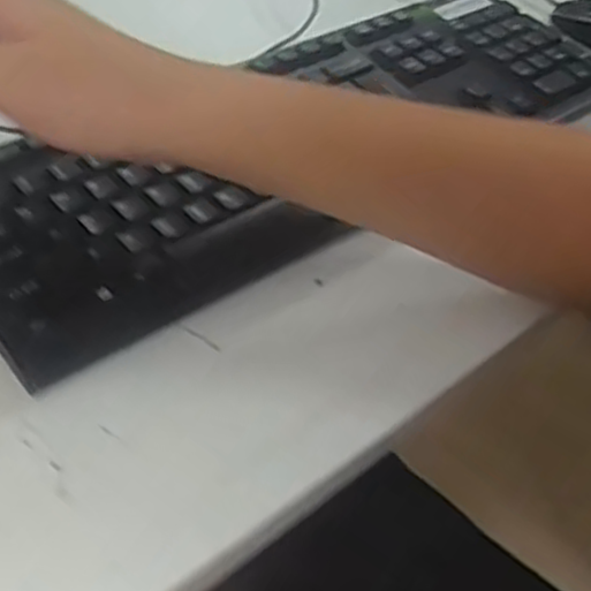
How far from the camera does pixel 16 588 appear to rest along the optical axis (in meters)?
0.305

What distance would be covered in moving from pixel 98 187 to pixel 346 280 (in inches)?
5.19

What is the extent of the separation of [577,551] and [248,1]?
35.42 inches

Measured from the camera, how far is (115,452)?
348 mm

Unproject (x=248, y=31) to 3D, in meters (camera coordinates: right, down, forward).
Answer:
(-0.036, -0.197, 0.619)

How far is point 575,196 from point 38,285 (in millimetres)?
231

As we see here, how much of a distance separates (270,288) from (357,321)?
0.045 metres

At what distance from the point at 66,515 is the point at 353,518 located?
254 mm

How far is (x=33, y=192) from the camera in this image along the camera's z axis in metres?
0.395

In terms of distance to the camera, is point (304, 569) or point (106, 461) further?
point (304, 569)

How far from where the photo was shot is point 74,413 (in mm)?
349

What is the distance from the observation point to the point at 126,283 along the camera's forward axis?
0.374m

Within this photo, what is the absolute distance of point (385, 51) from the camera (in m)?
0.541

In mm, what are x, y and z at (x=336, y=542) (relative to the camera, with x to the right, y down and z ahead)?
(23, 147, 532)

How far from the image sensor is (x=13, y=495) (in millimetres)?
324

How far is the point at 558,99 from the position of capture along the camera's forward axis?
0.554 meters

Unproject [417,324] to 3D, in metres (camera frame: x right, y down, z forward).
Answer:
(0.058, 0.013, 0.422)

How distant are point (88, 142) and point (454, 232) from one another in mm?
164

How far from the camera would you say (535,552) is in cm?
119.6
